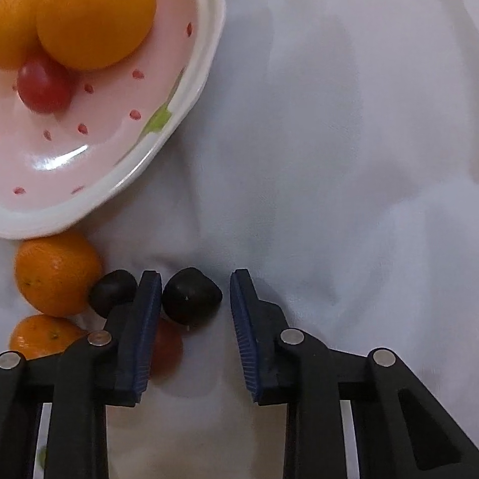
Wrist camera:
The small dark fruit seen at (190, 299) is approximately 0.022 m in width.
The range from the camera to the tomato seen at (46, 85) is 0.139 m.
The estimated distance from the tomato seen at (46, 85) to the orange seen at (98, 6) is 0.053 m.
